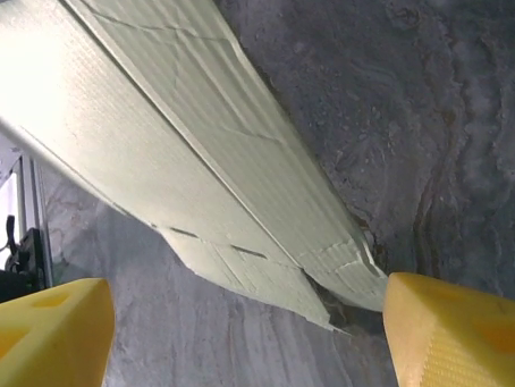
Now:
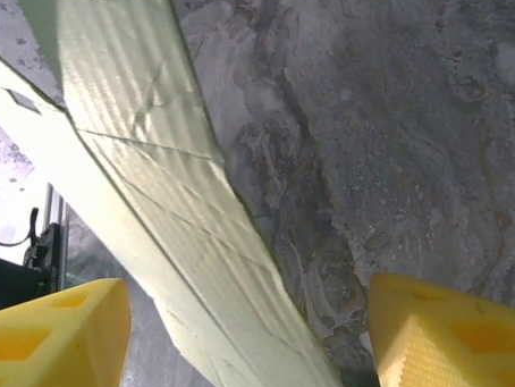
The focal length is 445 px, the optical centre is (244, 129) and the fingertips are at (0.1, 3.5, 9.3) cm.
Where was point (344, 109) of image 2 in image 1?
[299, 59]
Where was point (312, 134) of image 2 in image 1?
[274, 87]
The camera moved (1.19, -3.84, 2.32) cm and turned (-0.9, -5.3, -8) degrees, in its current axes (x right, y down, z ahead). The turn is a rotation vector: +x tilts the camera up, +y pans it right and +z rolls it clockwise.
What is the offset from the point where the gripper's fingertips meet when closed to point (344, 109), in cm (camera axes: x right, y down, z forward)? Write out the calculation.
In image 1: (299, 59)
Lens distortion: small
Without the rotation = (299, 59) rotated by (0.9, 5.3, 8) degrees = (351, 62)
Parallax in y = 62 - 109 = -47 px
Pixels from centre = 62 - 129 = -67 px
Depth = (focal length * move down - pixels from centre * move ahead) / parallax = (445 * (-3.84) - (-67) * 2.32) / (-47) = (-1708.8 - (-155.44)) / (-47) = -1553.36 / (-47) = 33.1 cm
Right of the camera = (x - centre x) * depth / focal length = (344 - 244) * 33.1 / 445 = 7.4 cm
Down from the camera = (y - centre y) * depth / focal length = (109 - 129) * 33.1 / 445 = -1.5 cm
Offset = (right, down, depth) - fingertips = (7.4, -1.5, 33.1) - (0.1, 3.5, 9.3) = (7.3, -5.0, 23.8) cm
Would the fingertips close on that exact spot? no
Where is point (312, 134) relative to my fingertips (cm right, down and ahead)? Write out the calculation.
In image 1: (274, 87)
Lens distortion: small
Without the rotation = (274, 87) rotated by (0.9, 5.3, 8) degrees = (322, 87)
Parallax in y = 87 - 134 = -47 px
Pixels from centre = 87 - 129 = -42 px
Depth = (focal length * move down - pixels from centre * move ahead) / parallax = (445 * (-3.84) - (-42) * 2.32) / (-47) = (-1708.8 - (-97.44)) / (-47) = -1611.36 / (-47) = 34.3 cm
Right of the camera = (x - centre x) * depth / focal length = (312 - 244) * 34.3 / 445 = 5.2 cm
Down from the camera = (y - centre y) * depth / focal length = (134 - 129) * 34.3 / 445 = 0.4 cm
Offset = (right, down, depth) - fingertips = (5.2, 0.4, 34.3) - (0.1, 3.5, 9.3) = (5.1, -3.1, 25.0) cm
Would the fingertips close on that exact spot? no
